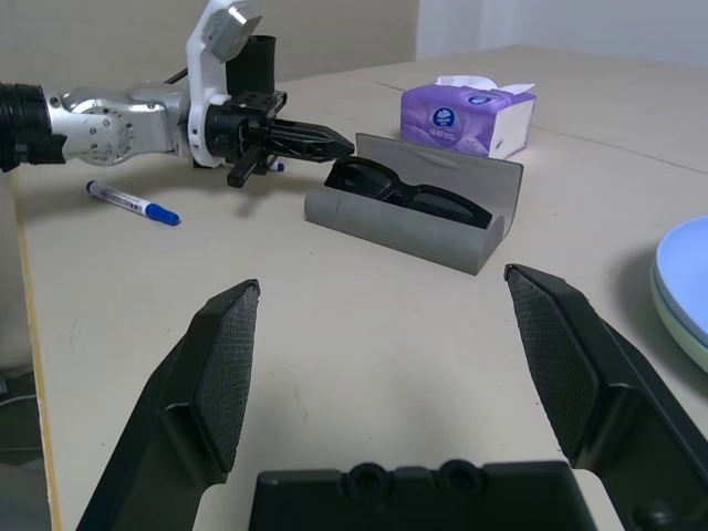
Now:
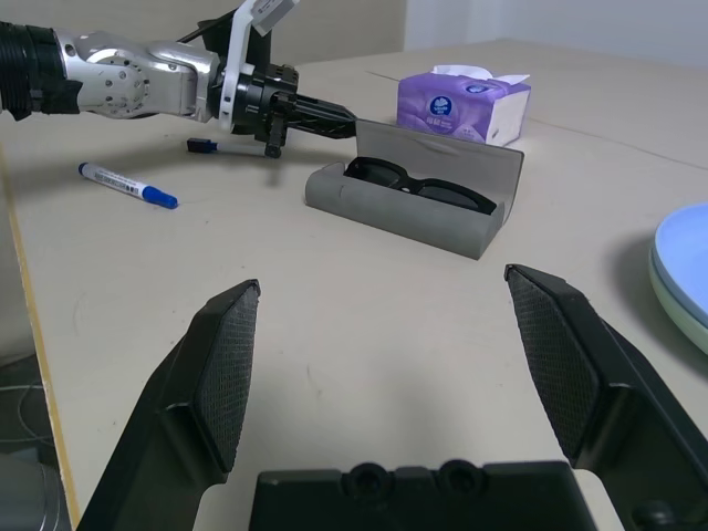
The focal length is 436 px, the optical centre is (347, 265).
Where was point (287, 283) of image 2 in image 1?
[282, 301]
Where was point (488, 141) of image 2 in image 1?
[491, 152]
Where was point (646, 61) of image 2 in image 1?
[660, 64]
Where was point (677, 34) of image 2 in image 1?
[692, 36]
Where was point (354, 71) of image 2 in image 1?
[361, 82]
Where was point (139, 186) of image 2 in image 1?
[143, 203]
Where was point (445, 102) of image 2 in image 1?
[447, 113]
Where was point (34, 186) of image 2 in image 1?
[44, 205]
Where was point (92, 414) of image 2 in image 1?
[83, 434]
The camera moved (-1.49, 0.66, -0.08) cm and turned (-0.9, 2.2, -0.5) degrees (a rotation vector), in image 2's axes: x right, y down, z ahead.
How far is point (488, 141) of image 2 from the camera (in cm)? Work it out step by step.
Match in image 1: (491, 152)
Lens distortion: small
Without the rotation = (491, 152) rotated by (0.9, -2.2, 0.5) degrees = (474, 147)
Parallax in x = 474 - 488 = -14 px
Pixels from centre = 474 - 347 = 127 px
Depth = (focal length * move right - pixels from centre * move ahead) / parallax = (436 * (-1.49) - 127 * (-0.08)) / (-14) = (-649.64 - (-10.16)) / (-14) = -639.48 / (-14) = 45.7 cm
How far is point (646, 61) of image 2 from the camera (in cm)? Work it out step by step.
Match in image 1: (660, 64)
Lens distortion: small
Without the rotation = (660, 64) rotated by (0.9, -2.2, 0.5) degrees = (639, 64)
Parallax in x = 639 - 646 = -7 px, too small to triangulate
Estimated depth ~ 90.7 cm
